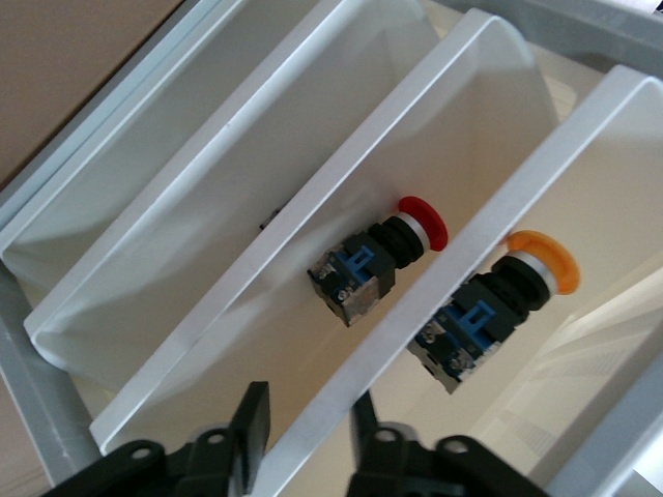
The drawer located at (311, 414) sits 144 millimeters from the camera.
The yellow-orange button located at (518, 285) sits 191 millimeters from the camera.
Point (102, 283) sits 199 millimeters from the camera.
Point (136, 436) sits 175 millimeters from the camera.
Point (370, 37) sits 222 millimeters from the camera.
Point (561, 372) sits 231 millimeters from the camera.
